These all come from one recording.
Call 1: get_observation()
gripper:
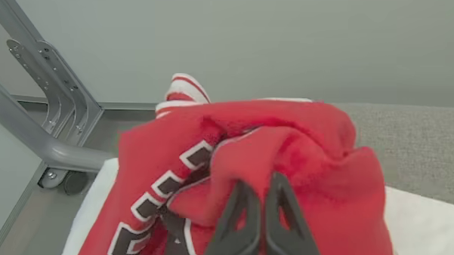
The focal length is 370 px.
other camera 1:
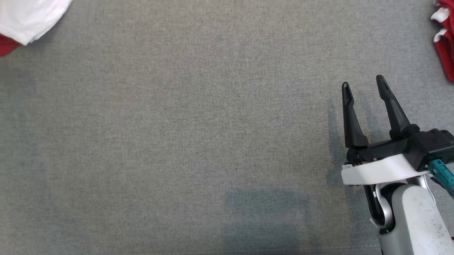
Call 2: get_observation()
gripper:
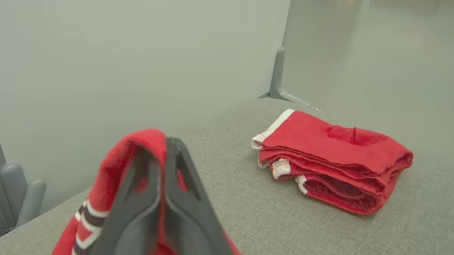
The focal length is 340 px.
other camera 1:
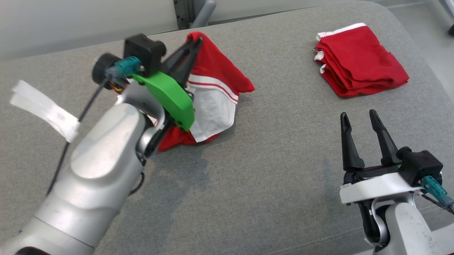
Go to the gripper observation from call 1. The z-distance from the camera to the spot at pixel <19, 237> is 70.5 cm.
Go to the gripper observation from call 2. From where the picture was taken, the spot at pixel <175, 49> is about 84.3 cm away.
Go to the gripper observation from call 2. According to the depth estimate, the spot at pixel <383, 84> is 207.6 cm from the camera.
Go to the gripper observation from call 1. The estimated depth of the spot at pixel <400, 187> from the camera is 22.0 cm.
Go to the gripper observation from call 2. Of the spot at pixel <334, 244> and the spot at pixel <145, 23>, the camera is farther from the spot at pixel <145, 23>.
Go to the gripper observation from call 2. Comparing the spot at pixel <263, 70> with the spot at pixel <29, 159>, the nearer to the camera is the spot at pixel <29, 159>.
